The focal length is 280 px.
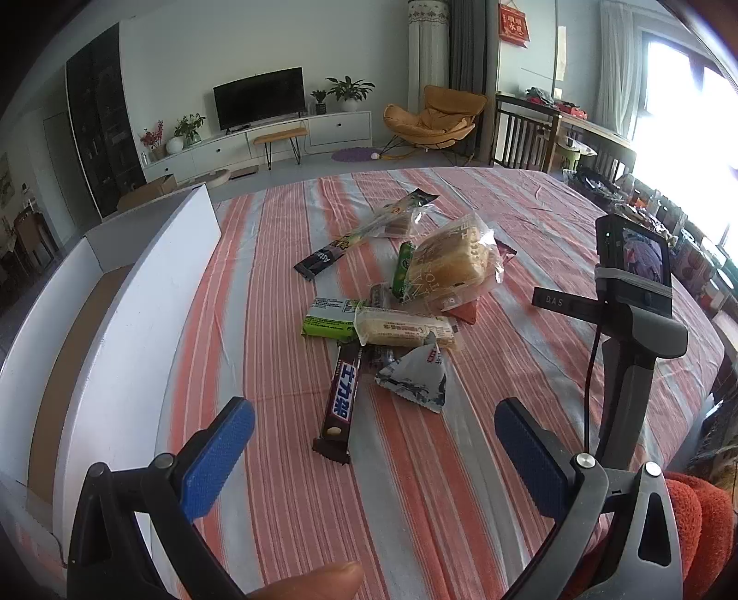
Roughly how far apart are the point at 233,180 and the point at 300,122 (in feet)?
2.66

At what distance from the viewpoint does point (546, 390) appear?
219mm

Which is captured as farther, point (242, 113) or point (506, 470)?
point (242, 113)

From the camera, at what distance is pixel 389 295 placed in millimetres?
287

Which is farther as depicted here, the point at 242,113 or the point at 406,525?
the point at 242,113

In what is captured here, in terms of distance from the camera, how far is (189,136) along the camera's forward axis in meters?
1.91

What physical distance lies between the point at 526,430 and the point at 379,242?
0.33m

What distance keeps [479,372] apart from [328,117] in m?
2.73

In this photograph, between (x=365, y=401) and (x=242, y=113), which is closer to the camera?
(x=365, y=401)

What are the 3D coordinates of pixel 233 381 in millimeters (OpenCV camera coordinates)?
(-128, 60, 235)

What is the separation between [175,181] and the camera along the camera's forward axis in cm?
204.6

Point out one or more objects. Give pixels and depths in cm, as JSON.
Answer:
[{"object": "long dark stick pack", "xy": [365, 233], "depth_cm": 34.5}, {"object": "cream wafer pack", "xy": [406, 327], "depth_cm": 23.9}, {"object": "white cardboard box", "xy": [152, 296], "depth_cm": 22.2}, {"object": "green pack", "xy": [329, 320], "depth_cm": 26.7}, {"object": "dark chocolate bar", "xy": [340, 400], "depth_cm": 20.3}, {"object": "white triangular pack", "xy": [418, 379], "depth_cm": 20.9}]

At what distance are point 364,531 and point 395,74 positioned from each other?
10.283 feet

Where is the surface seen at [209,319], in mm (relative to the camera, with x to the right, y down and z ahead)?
(-188, 2, 290)

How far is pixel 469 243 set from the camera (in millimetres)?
243

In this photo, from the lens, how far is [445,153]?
7.422 ft

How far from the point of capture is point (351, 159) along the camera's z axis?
82.80 inches

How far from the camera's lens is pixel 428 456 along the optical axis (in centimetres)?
19.0
